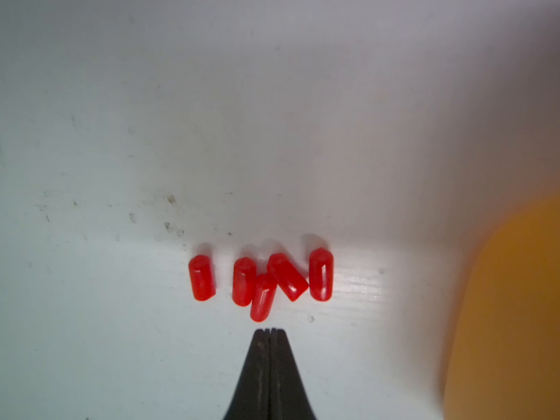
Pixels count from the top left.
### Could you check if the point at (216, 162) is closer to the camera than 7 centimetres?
no

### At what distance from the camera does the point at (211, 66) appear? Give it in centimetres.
approximately 10.5 centimetres

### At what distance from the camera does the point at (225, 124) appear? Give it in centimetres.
approximately 11.0 centimetres

